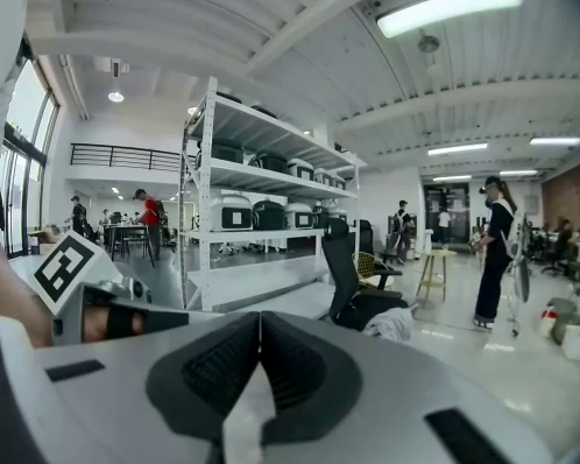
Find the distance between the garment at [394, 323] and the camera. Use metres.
approx. 0.440 m
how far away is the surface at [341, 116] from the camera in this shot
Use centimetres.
approx. 269.4 cm
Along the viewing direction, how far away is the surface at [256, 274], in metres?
approx. 1.448 m
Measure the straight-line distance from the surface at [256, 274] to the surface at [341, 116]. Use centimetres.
approx. 292.0 cm
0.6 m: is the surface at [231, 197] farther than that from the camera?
yes
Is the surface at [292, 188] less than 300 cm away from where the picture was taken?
yes
